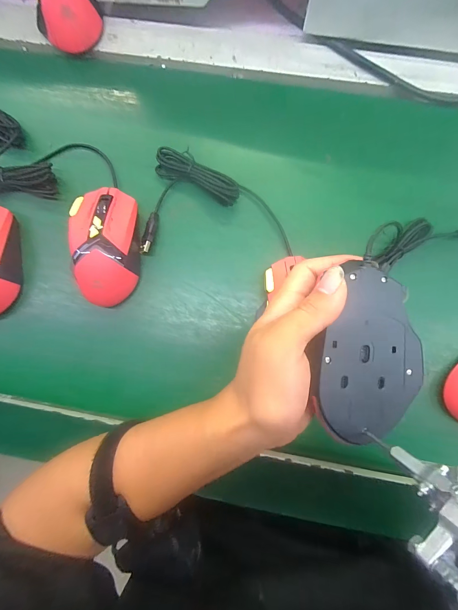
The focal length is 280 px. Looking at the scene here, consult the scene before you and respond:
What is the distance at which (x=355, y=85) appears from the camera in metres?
0.319

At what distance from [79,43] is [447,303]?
0.518 m

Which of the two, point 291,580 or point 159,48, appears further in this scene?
point 159,48

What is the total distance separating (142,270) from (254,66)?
0.278 m

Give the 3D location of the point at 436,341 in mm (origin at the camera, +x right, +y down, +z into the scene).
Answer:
(212, 38, 284)

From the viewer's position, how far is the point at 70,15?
1.042 ft

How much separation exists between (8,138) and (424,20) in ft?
1.564

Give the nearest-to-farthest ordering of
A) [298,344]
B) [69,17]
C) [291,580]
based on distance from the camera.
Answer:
[298,344], [291,580], [69,17]

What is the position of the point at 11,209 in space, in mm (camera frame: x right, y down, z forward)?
(-249, -109, 317)

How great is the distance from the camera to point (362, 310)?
0.177 meters

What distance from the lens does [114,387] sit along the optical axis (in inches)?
12.36

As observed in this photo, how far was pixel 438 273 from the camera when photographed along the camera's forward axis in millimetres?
286

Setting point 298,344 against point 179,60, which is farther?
point 179,60

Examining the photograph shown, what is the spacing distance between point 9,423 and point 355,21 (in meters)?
0.663

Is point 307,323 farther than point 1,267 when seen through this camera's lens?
No

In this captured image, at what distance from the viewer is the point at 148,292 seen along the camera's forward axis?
30.3 centimetres

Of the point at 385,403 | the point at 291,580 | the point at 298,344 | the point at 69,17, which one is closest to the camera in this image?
the point at 298,344

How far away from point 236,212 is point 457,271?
239 millimetres

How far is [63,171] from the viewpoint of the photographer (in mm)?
321

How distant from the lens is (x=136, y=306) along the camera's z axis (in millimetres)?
305

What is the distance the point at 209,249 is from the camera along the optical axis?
1.014 ft

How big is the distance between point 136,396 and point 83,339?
0.290 ft

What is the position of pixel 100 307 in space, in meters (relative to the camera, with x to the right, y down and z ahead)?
(-0.140, 0.002, 0.302)
